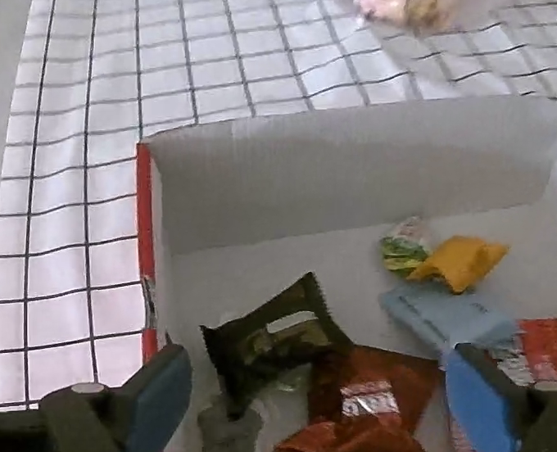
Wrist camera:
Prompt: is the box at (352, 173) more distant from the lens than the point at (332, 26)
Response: no

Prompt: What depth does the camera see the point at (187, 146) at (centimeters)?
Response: roughly 34.7 centimeters

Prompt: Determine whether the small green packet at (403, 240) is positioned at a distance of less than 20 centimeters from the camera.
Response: no

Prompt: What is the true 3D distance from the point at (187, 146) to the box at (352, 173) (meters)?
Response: roughly 0.106 meters

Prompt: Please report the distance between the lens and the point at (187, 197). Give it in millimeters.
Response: roughly 376 millimeters

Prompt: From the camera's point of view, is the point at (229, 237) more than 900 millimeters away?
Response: no

